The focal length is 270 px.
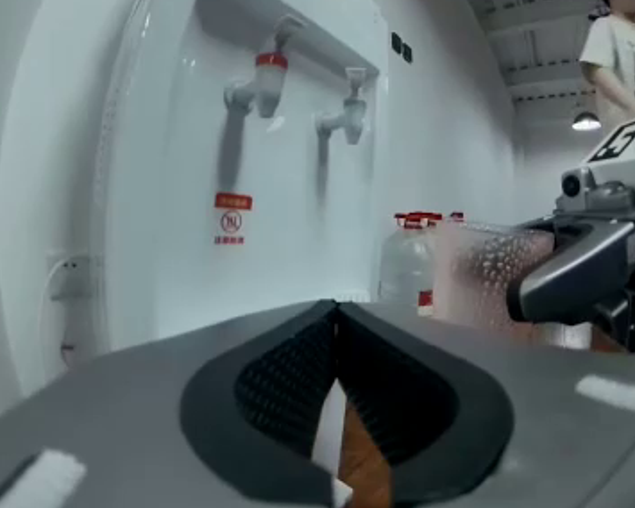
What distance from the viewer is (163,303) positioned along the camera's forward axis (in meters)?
0.20

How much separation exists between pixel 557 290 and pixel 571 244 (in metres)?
0.04

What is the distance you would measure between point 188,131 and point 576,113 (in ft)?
18.47

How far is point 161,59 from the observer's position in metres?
0.13

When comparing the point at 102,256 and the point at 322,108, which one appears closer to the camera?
the point at 102,256

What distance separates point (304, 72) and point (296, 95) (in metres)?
0.03

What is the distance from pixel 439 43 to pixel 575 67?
10.896 feet

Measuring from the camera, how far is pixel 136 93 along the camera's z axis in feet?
0.43

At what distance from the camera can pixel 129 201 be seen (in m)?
0.15

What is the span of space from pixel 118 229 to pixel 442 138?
70.57 inches

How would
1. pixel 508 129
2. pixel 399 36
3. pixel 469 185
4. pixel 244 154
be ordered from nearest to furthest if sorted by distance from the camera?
1. pixel 244 154
2. pixel 399 36
3. pixel 469 185
4. pixel 508 129

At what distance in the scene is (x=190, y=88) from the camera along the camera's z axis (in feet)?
0.57

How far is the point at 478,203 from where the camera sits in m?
2.23

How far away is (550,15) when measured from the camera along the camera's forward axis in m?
1.43

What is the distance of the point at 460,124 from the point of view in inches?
67.10

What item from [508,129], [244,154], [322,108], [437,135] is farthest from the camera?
[508,129]

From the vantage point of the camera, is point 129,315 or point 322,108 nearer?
point 129,315

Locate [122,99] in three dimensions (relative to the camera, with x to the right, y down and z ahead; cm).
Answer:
(-12.6, -8.7, 12.9)

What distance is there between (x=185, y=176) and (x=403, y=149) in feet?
3.94

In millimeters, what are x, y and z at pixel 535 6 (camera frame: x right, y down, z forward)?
(2349, -2427, 1481)

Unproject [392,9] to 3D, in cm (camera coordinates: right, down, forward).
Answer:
(36.6, -116.9, 91.6)

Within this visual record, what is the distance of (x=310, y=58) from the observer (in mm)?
247
